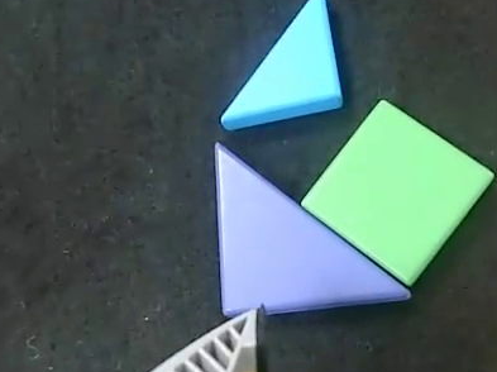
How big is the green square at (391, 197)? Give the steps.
Real size ≈ 3.4 cm
Endpoints: (355, 245), (438, 136)
Size in pixels = √((438 - 355)² + (245 - 136)²) = 137 px
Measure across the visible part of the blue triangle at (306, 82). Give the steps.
Real size ≈ 2.4 cm
Endpoints: (269, 54), (338, 107)
Size in pixels = √((338 - 269)² + (107 - 54)²) = 87 px
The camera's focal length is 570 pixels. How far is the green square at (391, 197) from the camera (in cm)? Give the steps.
Depth = focal length × real size / size in pixels = 570 × 3.4 / 137 = 14.1 cm
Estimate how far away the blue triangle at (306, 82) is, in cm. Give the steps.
Depth = focal length × real size / size in pixels = 570 × 2.4 / 87 = 15.7 cm
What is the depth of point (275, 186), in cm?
15.7
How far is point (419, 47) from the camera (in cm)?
15.9
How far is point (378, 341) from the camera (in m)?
0.143
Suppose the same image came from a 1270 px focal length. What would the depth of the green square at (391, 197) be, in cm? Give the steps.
Depth = focal length × real size / size in pixels = 1270 × 3.4 / 137 = 31.5 cm
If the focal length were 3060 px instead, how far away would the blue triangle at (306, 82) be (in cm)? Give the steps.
Depth = focal length × real size / size in pixels = 3060 × 2.4 / 87 = 84.4 cm
